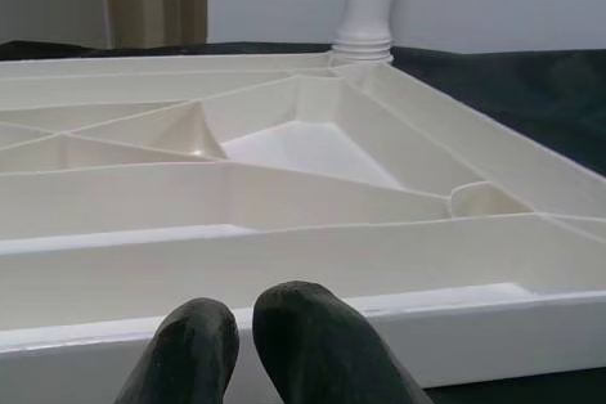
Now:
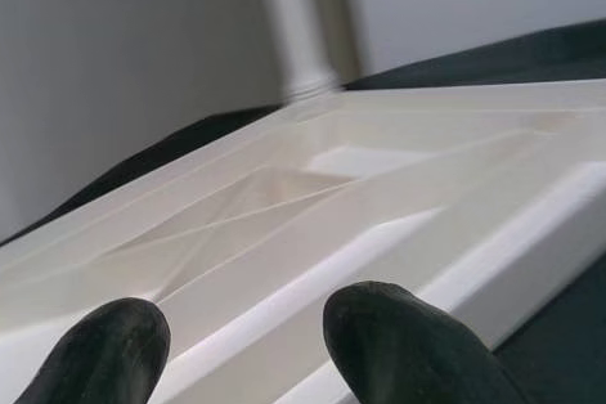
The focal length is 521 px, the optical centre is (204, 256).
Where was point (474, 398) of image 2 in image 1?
on the gripper
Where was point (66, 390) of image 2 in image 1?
on the gripper
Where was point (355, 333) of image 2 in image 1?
on the gripper
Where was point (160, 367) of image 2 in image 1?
on the gripper
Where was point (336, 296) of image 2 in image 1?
on the gripper
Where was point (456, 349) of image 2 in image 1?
on the gripper
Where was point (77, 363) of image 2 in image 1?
on the gripper
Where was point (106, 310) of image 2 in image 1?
on the gripper
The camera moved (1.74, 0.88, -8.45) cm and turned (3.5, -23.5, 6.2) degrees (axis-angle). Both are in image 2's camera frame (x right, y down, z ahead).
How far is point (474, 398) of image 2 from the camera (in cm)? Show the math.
Match in image 1: it moves with the camera, so can't triangulate
Estimated depth ≈ 6.2 cm
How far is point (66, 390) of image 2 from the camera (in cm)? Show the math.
Match in image 1: it moves with the camera, so can't triangulate
Estimated depth ≈ 6.7 cm
